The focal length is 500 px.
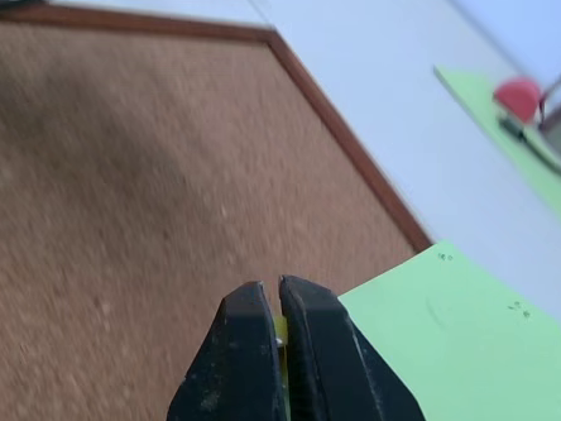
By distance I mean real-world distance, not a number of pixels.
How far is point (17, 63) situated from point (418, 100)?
33.8cm

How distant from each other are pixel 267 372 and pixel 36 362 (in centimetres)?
10.8

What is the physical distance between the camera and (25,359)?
0.466ft

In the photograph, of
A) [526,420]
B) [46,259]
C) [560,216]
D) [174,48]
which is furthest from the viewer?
[560,216]

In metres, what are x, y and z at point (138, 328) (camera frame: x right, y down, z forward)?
(-0.050, 0.041, 0.169)

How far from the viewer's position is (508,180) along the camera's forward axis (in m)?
0.446

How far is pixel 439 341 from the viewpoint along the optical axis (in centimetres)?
11.8

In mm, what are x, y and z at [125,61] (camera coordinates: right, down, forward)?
(-81, -78, 259)

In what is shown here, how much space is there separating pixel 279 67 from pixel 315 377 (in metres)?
0.294

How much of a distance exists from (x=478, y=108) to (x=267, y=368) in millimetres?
504

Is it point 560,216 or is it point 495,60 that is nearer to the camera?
point 560,216

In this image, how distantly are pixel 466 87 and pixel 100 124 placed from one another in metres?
0.426

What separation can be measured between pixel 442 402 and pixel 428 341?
0.014 meters

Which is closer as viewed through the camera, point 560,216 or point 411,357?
point 411,357

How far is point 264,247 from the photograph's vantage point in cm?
22.7

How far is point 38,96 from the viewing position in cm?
21.1

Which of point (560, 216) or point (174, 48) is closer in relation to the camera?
point (174, 48)

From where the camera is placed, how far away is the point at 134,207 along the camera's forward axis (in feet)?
0.662

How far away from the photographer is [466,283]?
0.431 feet

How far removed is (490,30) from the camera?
766 mm

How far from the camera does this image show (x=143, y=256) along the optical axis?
0.620ft

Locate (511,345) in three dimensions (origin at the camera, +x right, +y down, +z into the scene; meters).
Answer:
(0.054, 0.032, 0.122)

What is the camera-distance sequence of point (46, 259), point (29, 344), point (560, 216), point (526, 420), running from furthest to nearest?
point (560, 216) > point (46, 259) > point (29, 344) > point (526, 420)
